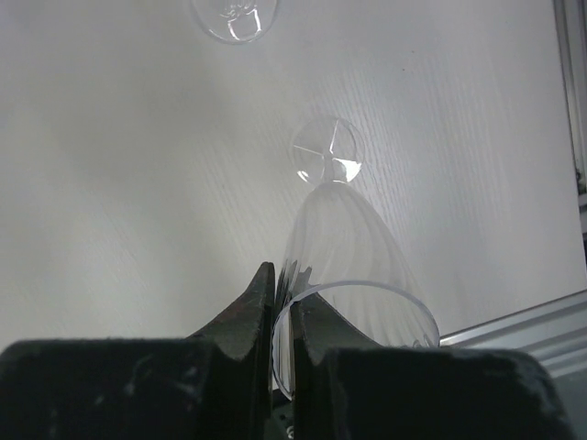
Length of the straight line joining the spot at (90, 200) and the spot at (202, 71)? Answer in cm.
14.7 centimeters
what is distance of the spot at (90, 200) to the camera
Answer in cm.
31.0 centimeters
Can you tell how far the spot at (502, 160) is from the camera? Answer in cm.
30.8 centimeters
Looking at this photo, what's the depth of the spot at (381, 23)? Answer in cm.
27.4 centimeters
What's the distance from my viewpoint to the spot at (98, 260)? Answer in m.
0.327 meters
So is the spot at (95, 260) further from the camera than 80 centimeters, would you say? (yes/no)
no
